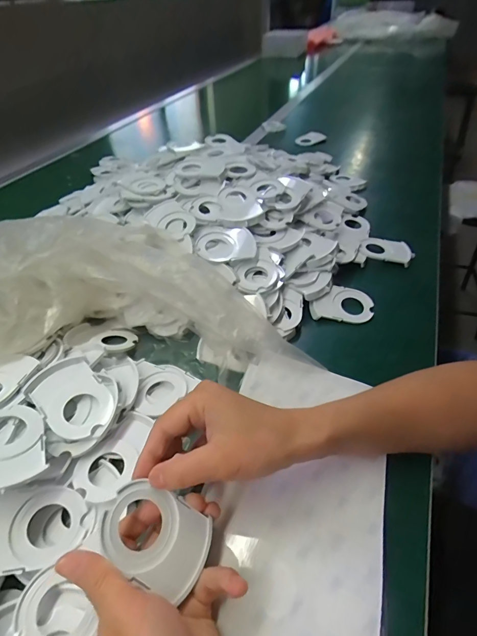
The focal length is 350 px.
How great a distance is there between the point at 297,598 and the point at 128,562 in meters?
0.119

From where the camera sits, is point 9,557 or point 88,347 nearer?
point 9,557

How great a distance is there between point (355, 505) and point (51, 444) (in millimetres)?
259

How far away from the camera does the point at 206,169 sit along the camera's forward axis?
0.515 meters

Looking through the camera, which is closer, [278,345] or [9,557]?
[9,557]

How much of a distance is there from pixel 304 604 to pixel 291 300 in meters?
0.302

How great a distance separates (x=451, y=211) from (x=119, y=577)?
1.452 metres

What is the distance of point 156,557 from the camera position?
22.0 cm

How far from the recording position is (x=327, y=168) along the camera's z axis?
77.0 centimetres

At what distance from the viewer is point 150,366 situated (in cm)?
37.3

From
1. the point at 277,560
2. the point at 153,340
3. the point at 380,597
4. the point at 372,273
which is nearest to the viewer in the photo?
the point at 380,597

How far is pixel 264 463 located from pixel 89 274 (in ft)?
0.880

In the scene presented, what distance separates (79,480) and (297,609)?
19.1 centimetres

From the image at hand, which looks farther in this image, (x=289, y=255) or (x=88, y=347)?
(x=289, y=255)

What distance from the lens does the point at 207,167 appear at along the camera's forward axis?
522 millimetres

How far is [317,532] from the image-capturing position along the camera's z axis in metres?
0.262

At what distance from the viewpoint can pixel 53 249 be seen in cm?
35.7

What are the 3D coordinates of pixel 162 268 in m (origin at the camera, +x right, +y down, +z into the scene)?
(-0.082, -0.053, 0.369)

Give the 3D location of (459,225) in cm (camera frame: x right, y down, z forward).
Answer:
(78.2, -32.8, 122.3)

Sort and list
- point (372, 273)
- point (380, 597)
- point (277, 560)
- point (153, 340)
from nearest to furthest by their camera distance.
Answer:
point (380, 597) < point (277, 560) < point (153, 340) < point (372, 273)

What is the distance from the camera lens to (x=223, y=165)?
52.4cm

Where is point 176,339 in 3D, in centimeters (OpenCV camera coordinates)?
(-7.5, 2.7, 42.2)

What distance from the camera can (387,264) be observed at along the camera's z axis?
0.513m
